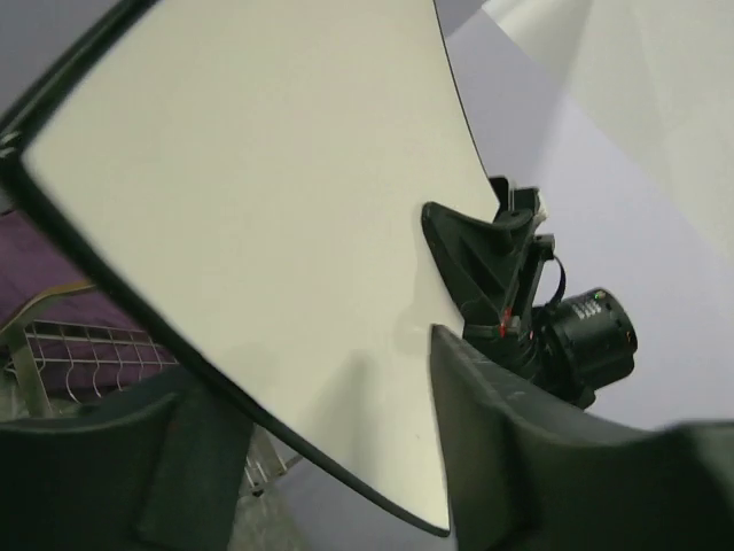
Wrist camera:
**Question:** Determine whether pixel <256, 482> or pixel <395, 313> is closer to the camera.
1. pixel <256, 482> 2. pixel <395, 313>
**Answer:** 2

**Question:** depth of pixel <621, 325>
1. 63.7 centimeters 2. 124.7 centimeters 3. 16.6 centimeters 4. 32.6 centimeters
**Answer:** 4

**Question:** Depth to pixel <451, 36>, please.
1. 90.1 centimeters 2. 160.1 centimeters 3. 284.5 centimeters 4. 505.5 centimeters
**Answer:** 1

